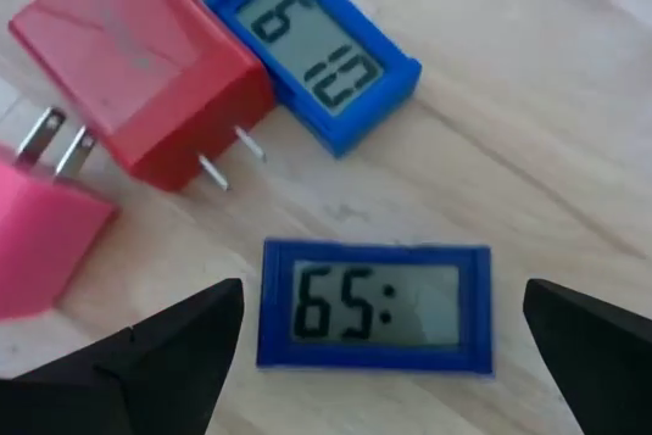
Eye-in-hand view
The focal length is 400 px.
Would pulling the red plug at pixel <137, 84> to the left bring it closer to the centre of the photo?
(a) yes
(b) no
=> b
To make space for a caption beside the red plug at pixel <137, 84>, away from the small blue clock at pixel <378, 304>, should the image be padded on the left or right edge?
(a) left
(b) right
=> a
